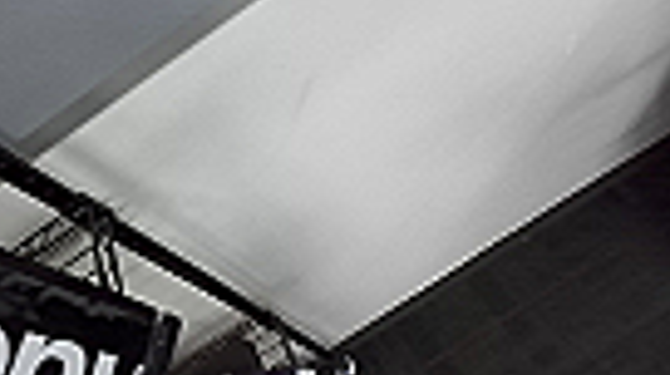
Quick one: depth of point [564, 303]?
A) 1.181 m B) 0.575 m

A) 1.181 m

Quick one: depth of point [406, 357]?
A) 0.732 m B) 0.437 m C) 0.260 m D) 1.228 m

D) 1.228 m

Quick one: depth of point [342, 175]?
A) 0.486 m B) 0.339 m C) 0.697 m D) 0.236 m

C) 0.697 m

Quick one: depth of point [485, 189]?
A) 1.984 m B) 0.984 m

B) 0.984 m

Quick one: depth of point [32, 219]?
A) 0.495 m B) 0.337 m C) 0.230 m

A) 0.495 m

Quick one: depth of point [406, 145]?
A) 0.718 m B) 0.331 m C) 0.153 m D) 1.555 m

A) 0.718 m

